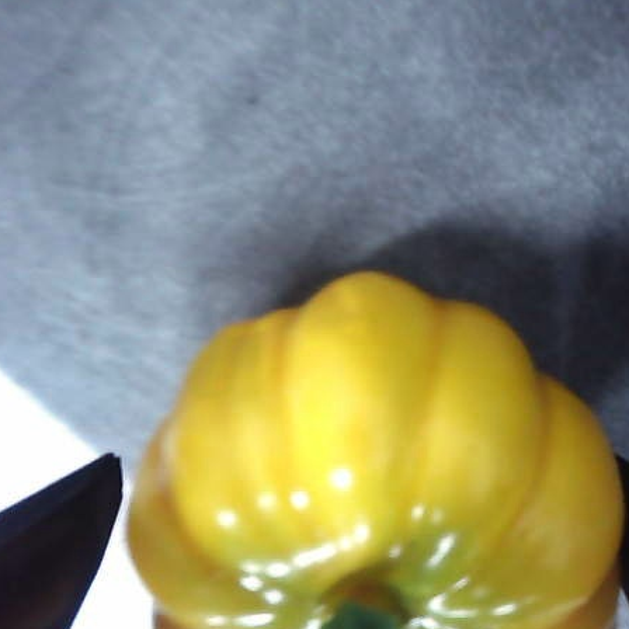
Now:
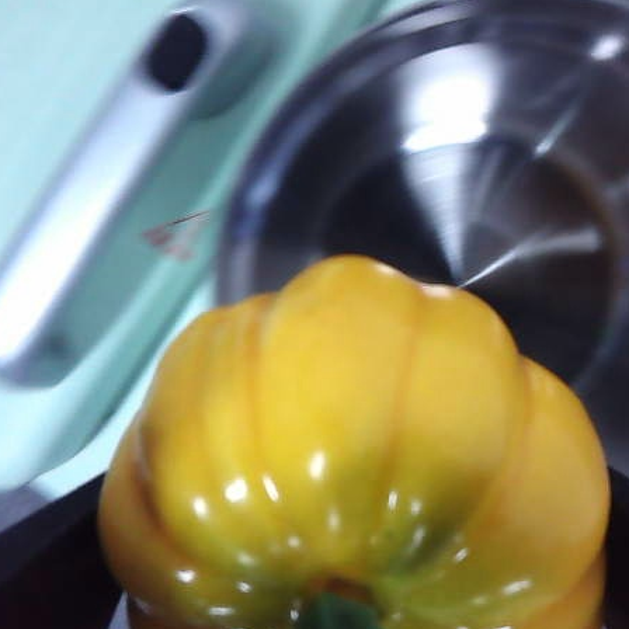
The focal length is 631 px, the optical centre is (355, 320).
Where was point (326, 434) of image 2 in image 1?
moved
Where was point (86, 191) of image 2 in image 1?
out of view
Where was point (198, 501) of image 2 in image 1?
moved
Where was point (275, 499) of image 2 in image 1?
moved
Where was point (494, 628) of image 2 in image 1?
moved
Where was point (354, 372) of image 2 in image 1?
moved
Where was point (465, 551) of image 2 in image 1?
moved
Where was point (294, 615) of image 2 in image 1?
moved
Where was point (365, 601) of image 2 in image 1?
moved
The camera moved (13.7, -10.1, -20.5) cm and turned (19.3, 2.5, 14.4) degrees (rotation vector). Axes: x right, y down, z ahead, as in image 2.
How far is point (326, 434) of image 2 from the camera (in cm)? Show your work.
Same point in image 1: it moved, so can't triangulate
Depth by eye ≈ 7.7 cm
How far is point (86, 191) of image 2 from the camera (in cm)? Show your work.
Same point in image 1: out of view, so can't triangulate
Depth by eye ≈ 18.3 cm
